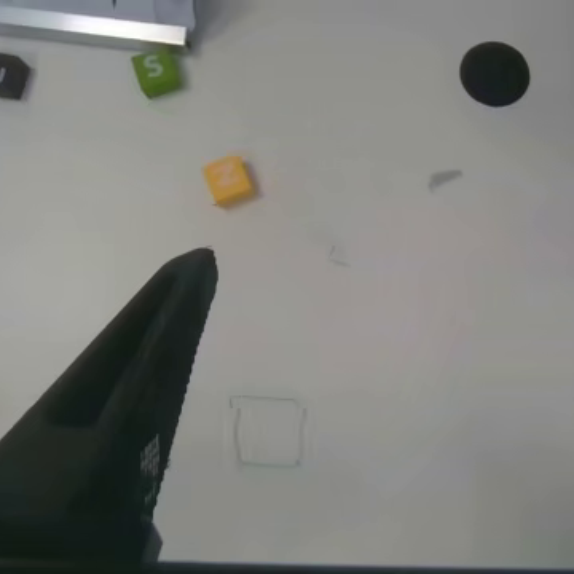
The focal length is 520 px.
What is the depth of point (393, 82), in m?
0.42
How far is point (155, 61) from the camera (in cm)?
39.9
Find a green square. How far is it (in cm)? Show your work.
Position in the image: (155, 66)
Endpoints: (151, 53), (164, 93)
Span in pixels = √((164 − 151)² + (93 − 53)²) = 42 px
Actual span ≈ 3.1 cm
Distance = focal length × actual span ÷ span in pixels = 520 × 3.1 ÷ 42 = 38.4 cm
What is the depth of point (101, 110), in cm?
40.8
